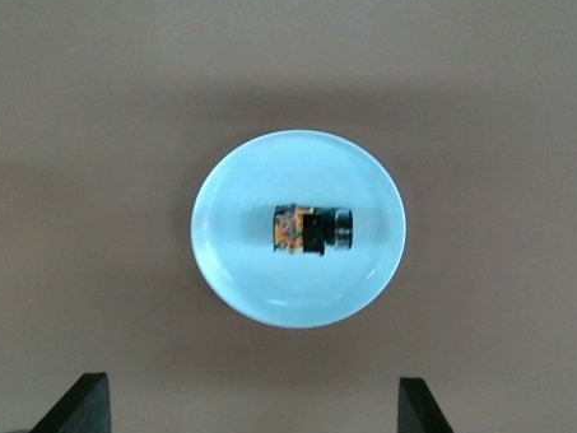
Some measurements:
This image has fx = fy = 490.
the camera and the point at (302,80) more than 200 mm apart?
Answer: yes
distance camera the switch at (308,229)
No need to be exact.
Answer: approximately 41 cm
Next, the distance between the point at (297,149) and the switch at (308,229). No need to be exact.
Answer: approximately 7 cm
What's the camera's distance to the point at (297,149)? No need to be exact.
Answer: approximately 42 cm
